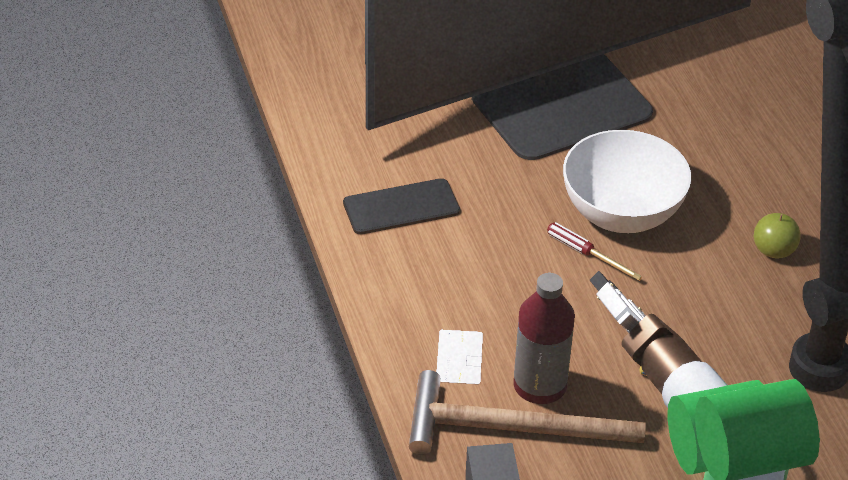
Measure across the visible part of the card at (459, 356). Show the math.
True size ≈ 5.2 cm
Endpoints: (438, 355), (480, 358)
Apparent size = √((480 − 438)² + (358 − 355)²) = 42 px
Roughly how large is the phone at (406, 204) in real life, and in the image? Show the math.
True size ≈ 14.6 cm
Endpoints: (348, 216), (454, 195)
Apparent size = √((454 − 348)² + (216 − 195)²) = 108 px
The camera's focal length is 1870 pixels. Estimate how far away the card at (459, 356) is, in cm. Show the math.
Distance from the camera = focal length × true size / apparent size = 1870 × 5.2 / 42 = 231.5 cm
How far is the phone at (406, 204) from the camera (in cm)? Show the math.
Distance from the camera = focal length × true size / apparent size = 1870 × 14.6 / 108 = 252.8 cm
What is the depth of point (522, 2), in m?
2.47
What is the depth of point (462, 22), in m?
2.44
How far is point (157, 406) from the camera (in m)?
3.11
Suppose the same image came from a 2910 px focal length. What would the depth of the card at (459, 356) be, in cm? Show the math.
Distance from the camera = focal length × true size / apparent size = 2910 × 5.2 / 42 = 360.3 cm
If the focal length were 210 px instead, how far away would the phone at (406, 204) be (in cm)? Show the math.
Distance from the camera = focal length × true size / apparent size = 210 × 14.6 / 108 = 28.4 cm
